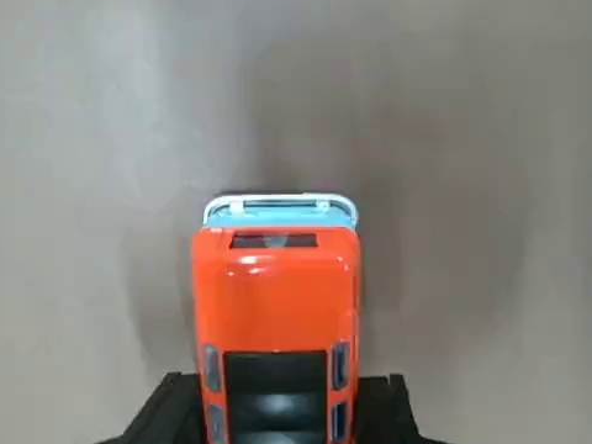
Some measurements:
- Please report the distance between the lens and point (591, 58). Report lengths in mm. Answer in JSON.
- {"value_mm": 154}
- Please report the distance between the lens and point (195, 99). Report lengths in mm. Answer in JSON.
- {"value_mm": 156}
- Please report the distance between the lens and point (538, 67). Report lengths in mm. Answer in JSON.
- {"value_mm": 155}
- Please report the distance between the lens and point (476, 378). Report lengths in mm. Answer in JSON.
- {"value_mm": 182}
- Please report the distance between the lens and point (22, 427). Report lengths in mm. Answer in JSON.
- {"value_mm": 183}
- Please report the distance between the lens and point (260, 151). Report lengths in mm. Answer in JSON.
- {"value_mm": 160}
